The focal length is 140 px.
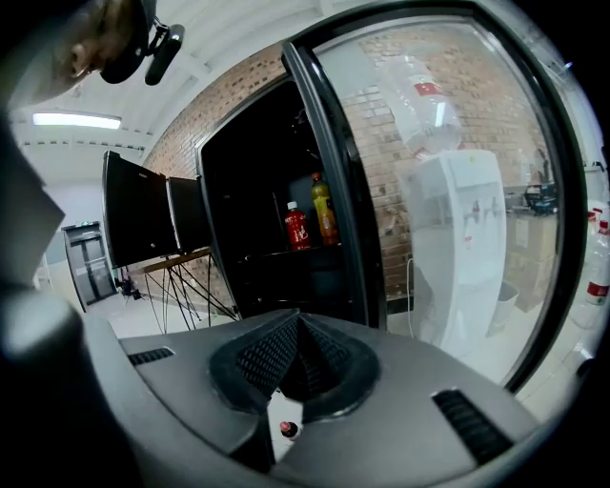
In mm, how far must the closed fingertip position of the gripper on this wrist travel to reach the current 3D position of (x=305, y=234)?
355

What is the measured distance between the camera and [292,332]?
0.095 metres

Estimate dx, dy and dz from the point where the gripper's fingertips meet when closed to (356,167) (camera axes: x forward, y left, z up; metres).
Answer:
(0.042, -0.066, 0.135)

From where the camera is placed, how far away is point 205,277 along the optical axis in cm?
137.3

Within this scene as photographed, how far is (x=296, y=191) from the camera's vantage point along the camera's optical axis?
1.842 feet

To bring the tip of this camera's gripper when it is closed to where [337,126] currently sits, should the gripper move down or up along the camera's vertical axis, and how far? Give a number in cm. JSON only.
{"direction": "up", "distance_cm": 18.5}

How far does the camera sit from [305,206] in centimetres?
56.4

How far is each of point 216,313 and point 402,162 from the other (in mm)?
2172

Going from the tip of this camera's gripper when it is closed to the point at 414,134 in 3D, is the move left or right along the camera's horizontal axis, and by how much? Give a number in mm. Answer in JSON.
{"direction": "right", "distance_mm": 412}

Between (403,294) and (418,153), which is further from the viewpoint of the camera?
(403,294)

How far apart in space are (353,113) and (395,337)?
105.4cm

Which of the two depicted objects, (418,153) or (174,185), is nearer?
(418,153)

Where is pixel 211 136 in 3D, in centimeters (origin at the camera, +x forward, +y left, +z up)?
(29.9, 25.2, 27.7)

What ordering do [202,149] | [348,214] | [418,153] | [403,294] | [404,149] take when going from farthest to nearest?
[403,294], [404,149], [418,153], [202,149], [348,214]

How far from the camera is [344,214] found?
0.497 ft

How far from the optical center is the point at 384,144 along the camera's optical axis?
0.676 m

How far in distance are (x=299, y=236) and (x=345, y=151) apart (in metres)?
0.324

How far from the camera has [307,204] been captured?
0.560 metres

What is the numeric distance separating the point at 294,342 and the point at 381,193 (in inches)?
33.43

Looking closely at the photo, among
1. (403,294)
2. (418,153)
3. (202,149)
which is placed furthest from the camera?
(403,294)

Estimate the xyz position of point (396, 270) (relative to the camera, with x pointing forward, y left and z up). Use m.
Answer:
(0.779, -0.554, -0.188)

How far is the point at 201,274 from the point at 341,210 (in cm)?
176.7

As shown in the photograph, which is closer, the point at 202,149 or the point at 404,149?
the point at 202,149

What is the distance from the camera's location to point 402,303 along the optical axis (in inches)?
29.82

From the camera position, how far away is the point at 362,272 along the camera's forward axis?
15.4 cm

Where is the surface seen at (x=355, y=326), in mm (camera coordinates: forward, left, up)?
(82, -33, -57)

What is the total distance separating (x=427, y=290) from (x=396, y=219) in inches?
16.06
